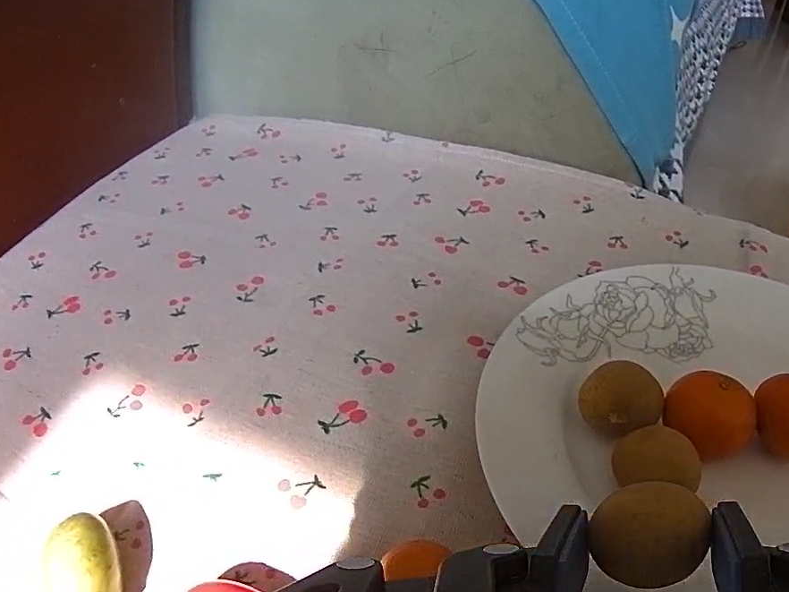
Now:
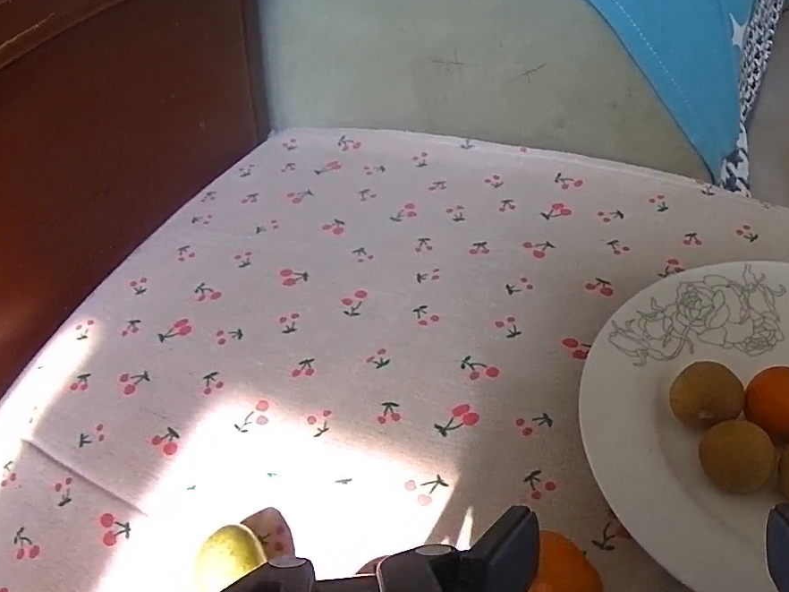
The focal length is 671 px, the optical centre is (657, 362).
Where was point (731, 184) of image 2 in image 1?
[663, 193]
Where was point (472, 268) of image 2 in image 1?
[378, 259]
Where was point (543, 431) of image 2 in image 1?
[436, 433]
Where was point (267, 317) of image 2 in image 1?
[157, 299]
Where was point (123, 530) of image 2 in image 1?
out of view
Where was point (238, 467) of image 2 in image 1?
[106, 454]
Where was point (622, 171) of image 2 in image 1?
[547, 171]
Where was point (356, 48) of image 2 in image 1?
[284, 32]
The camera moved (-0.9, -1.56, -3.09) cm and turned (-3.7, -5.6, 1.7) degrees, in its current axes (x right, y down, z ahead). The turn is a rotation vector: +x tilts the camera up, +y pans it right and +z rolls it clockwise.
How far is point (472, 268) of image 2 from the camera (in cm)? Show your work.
In image 1: (378, 259)
Lens distortion: too large to triangulate
Estimated depth ≈ 33.1 cm
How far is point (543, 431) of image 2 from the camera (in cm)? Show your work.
In image 1: (436, 433)
Lens distortion: too large to triangulate
Estimated depth ≈ 26.5 cm
